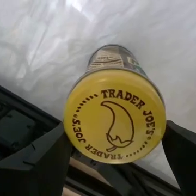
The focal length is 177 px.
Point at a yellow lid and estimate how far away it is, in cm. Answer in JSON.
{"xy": [115, 123], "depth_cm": 8.1}
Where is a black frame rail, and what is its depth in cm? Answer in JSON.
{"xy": [23, 103], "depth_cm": 19.5}
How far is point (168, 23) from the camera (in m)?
0.160
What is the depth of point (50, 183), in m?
0.071
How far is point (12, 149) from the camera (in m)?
0.156
